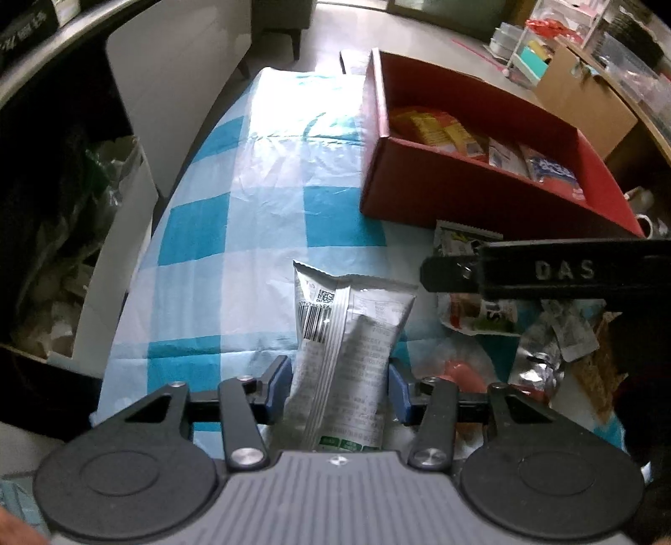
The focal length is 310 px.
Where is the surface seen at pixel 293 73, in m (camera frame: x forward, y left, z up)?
(0.326, 0.057, 0.280)

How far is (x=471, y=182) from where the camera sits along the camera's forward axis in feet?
0.582

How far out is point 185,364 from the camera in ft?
0.541

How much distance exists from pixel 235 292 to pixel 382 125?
13.3cm

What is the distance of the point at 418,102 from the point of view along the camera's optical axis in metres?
0.283

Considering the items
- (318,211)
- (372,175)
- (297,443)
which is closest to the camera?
(297,443)

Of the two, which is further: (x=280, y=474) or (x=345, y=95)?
(x=345, y=95)

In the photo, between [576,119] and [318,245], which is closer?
[318,245]

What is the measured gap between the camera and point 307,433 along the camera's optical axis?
12.0 cm

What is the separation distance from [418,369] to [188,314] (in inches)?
5.65

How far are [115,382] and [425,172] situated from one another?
239mm

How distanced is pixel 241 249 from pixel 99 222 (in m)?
0.198

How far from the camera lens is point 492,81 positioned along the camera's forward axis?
3.186ft

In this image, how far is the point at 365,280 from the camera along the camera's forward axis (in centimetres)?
15.9

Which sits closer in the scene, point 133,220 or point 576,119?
point 133,220

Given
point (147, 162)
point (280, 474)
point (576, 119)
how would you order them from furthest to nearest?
point (576, 119), point (147, 162), point (280, 474)

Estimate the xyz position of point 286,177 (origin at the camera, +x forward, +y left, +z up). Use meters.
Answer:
(0.227, 0.039, 0.087)

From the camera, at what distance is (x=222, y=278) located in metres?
0.187

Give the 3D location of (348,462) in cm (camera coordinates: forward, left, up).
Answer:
(5.7, -0.2, -3.5)

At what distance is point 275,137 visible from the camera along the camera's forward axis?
249mm

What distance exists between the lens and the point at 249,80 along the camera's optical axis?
70.6 cm

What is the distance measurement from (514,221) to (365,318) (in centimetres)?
14.8

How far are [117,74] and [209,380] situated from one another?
30.7cm
